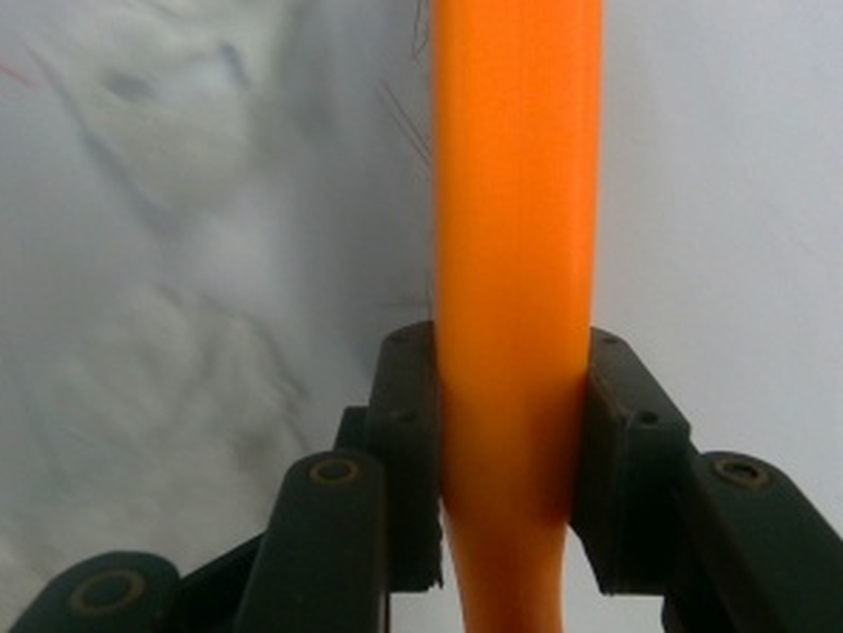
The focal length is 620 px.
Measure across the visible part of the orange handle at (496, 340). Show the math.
True size ≈ 2.1 cm
Edge pixels: (438, 340), (586, 340)
Size in pixels = 586 - 438 = 148 px
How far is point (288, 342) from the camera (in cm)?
14.6
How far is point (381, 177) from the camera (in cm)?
15.1
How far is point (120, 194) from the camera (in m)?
0.14
